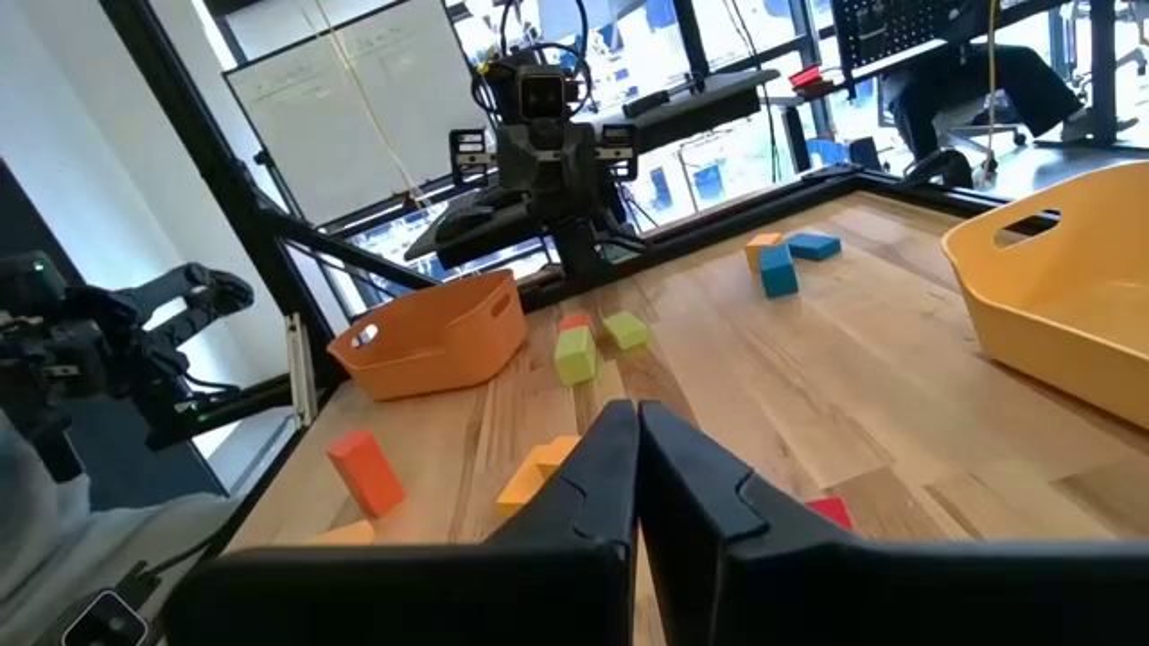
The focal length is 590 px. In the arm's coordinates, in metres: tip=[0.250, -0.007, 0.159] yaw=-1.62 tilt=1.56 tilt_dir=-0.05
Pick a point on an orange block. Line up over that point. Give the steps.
Orange block: at (356, 456)
Spot straight below the gripper: below the image
Offset right in the image ≈ -0.237 m
Offset up in the image ≈ 0.273 m
Image right, in the arm's axes = (cos(yaw), sin(yaw)) = (cos(-1.62), sin(-1.62)) = (-0.049, -0.999)
Image up, in the arm's axes = (-sin(yaw), cos(yaw)) = (0.999, -0.049)
Move = offset right × image right + offset up × image up = -0.237 × (-0.049, -0.999) + 0.273 × (0.999, -0.049) = (0.284, 0.223) m
New position = tip + move = (0.250, -0.007) + (0.284, 0.223) = (0.534, 0.216) m
Distance to move = √(0.284² + 0.223²) = 0.361 m
Lined up before moving (within 0.02 m)? 0.361 ≥ 0.02, so no
